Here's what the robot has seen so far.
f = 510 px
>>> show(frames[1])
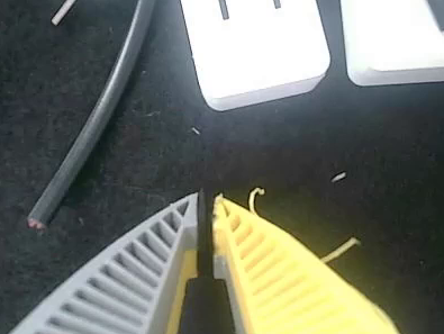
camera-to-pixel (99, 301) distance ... 3.7 inches.
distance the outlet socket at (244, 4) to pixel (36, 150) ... 2.5 inches.
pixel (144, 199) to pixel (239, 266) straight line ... 1.5 inches.
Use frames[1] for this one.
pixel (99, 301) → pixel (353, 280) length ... 2.7 inches.
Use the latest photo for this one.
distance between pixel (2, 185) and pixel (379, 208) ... 3.8 inches.
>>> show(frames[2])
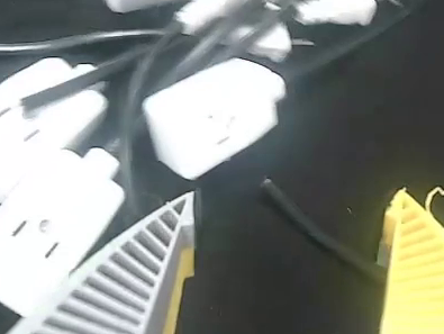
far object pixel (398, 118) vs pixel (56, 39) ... Pixel (398, 118).
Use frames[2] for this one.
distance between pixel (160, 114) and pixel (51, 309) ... 4.1 inches.
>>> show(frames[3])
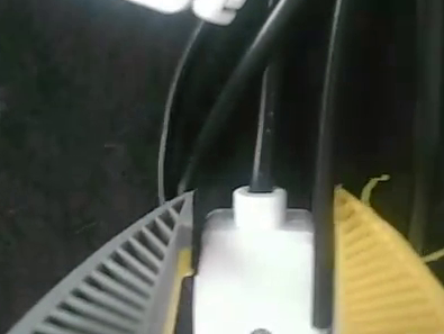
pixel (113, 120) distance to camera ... 5.1 inches.
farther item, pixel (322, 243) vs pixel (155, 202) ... Pixel (155, 202).
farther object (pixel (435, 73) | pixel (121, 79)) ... Pixel (121, 79).
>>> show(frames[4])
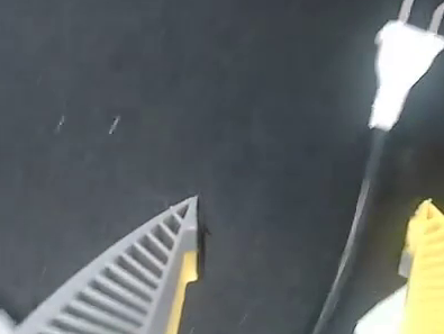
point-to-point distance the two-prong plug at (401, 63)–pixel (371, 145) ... 1.4 inches.
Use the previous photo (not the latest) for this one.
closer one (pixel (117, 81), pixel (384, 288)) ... Pixel (384, 288).
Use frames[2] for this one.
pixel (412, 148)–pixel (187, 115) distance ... 4.7 inches.
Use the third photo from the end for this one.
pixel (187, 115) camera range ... 7.2 inches.
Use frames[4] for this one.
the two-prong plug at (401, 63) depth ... 8.1 inches.
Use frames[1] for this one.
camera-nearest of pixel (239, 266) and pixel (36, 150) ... Pixel (239, 266).
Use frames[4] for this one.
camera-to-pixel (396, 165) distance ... 8.5 inches.
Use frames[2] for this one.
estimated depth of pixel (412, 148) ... 9.5 inches.
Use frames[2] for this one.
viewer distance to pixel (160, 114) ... 7.3 inches.
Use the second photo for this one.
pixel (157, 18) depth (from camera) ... 8.9 inches.
